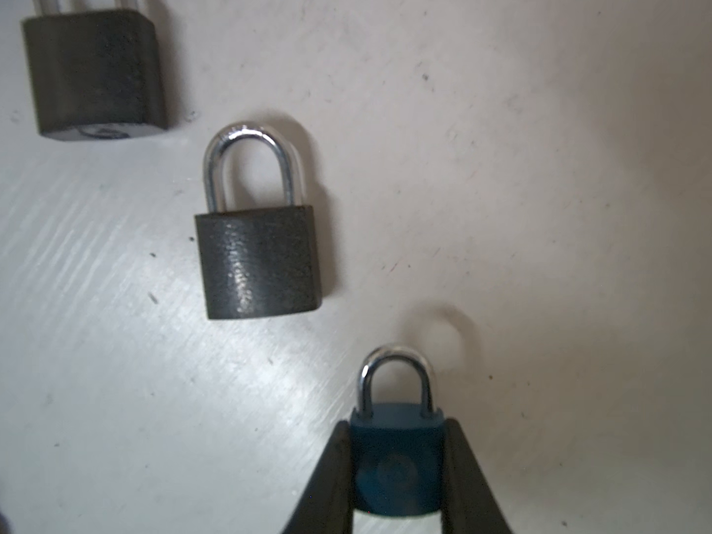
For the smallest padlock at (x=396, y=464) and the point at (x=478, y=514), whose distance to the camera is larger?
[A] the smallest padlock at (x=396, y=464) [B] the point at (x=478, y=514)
[A]

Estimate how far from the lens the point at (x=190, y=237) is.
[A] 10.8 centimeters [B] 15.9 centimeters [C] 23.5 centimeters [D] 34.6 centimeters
[A]

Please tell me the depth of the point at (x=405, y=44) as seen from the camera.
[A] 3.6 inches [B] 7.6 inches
[A]

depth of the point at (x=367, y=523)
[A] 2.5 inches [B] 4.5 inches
[A]

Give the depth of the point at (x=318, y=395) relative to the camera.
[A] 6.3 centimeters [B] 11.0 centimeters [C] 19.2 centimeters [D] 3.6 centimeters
[B]

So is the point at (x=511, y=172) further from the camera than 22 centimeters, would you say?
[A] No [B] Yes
[A]

